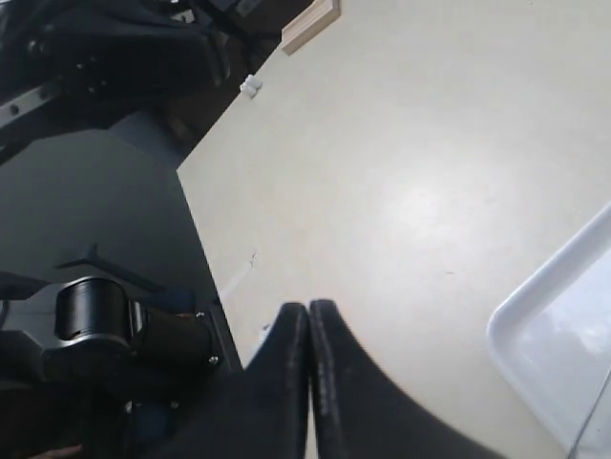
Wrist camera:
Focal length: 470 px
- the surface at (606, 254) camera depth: 320 millimeters
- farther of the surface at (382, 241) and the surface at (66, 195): The surface at (66, 195)
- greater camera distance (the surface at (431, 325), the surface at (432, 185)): The surface at (432, 185)
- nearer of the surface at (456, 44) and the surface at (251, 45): The surface at (456, 44)
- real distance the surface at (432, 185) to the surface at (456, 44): 179 millimeters
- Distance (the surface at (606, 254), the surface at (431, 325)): 136 millimeters
